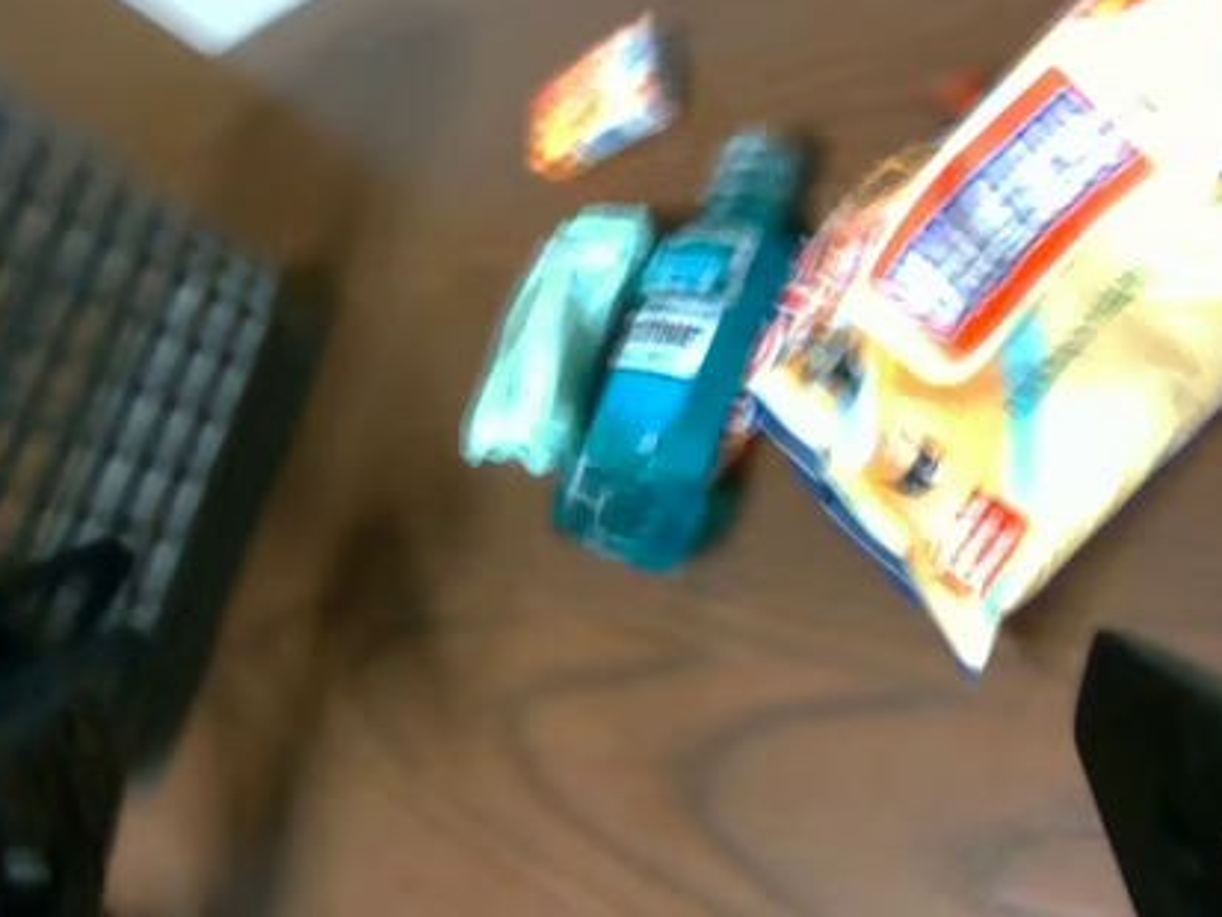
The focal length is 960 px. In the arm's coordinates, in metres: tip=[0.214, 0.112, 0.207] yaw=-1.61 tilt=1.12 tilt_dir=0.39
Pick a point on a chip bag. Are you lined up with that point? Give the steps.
Chip bag: at (1054, 294)
Where the gripper would land if it went straight down: (1137, 859)
Error right in the picture ≈ 0.027 m, after correcting for the viewing angle (in raw pixels, the point is left of the landing spot)
Error up in the picture ≈ 0.139 m
Picture right, in the arm's axes = (cos(yaw), sin(yaw)) = (cos(-1.61), sin(-1.61)) = (-0.039, -0.999)
Picture up, in the arm's axes = (-sin(yaw), cos(yaw)) = (0.999, -0.039)
Move = error right * picture right + error up * picture up = 0.027 * (-0.039, -0.999) + 0.139 * (0.999, -0.039) = (0.138, -0.032) m
Goal = tip + move = (0.214, 0.112) + (0.138, -0.032) = (0.352, 0.080) m
Distance to move = sqrt(0.138^2 + (-0.032)^2) = 0.142 m
Lined up (within 0.02 m)? 0.142 >= 0.02, so no
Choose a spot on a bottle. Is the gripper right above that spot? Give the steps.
Bottle: at (640, 504)
Where the gripper would land if it went straight down: (1137, 859)
Error right in the picture ≈ -0.123 m
Error up in the picture ≈ 0.117 m
Picture right, in the arm's axes = (cos(yaw), sin(yaw)) = (cos(-1.61), sin(-1.61)) = (-0.039, -0.999)
Picture up, in the arm's axes = (-sin(yaw), cos(yaw)) = (0.999, -0.039)
Move = error right * picture right + error up * picture up = -0.123 * (-0.039, -0.999) + 0.117 * (0.999, -0.039) = (0.122, 0.118) m
Goal = tip + move = (0.214, 0.112) + (0.122, 0.118) = (0.336, 0.230) m
Distance to move = sqrt(0.122^2 + 0.118^2) = 0.170 m
Lined up (within 0.02 m)? 0.170 >= 0.02, so no
